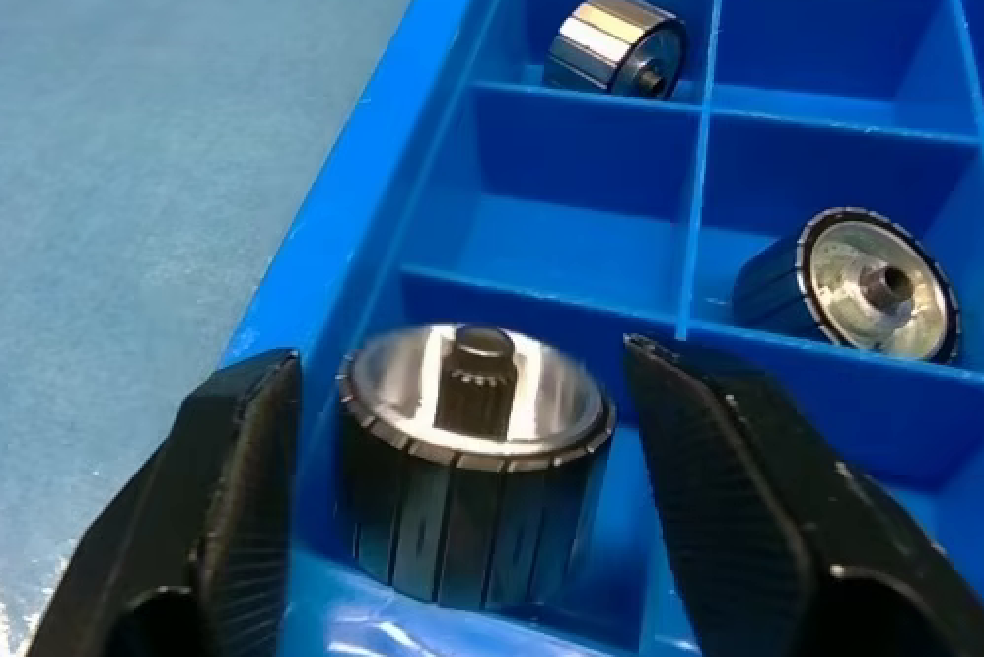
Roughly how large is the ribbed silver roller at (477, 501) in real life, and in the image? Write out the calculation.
Physical span ≈ 3.8 cm
Edges: (477, 326), (477, 606)
Apparent span = 606 - 326 = 280 px
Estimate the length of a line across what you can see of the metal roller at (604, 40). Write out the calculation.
Physical span ≈ 3.4 cm
Edges: (558, 34), (685, 53)
Apparent span = sqrt((685 - 558)^2 + (53 - 34)^2) = 128 px
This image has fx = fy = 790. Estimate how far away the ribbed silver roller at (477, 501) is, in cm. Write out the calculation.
Depth = focal length * physical span / apparent span = 790 * 3.8 / 280 = 10.7 cm
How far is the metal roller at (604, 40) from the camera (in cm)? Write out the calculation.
Depth = focal length * physical span / apparent span = 790 * 3.4 / 128 = 21.0 cm
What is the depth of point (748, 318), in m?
0.161
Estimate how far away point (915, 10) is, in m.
0.191
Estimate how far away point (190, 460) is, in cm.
7.3
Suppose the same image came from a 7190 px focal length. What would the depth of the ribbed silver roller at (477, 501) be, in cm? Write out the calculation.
Depth = focal length * physical span / apparent span = 7190 * 3.8 / 280 = 97.6 cm
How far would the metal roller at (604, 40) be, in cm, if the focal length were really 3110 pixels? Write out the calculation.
Depth = focal length * physical span / apparent span = 3110 * 3.4 / 128 = 82.6 cm
